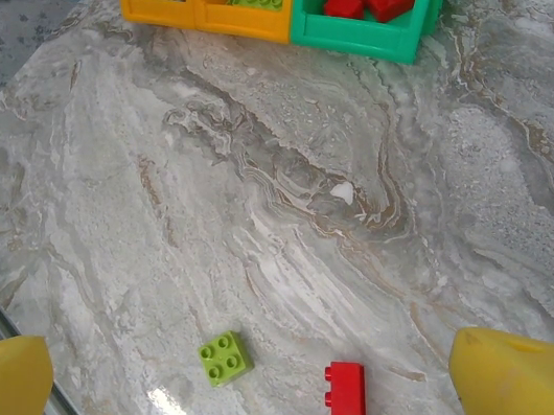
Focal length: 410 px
What translation, sideways and vertical only, points the jaws at the long red brick at pixel column 345, row 402?

Translate 2.5 in right and 6.3 in down.

Is the gripper to the left of the small lime green brick at pixel column 225, row 358 in the image?

Nope.

how far till the fingertips are even with the long red brick at pixel column 345, row 402

Approx. 4.4 in.

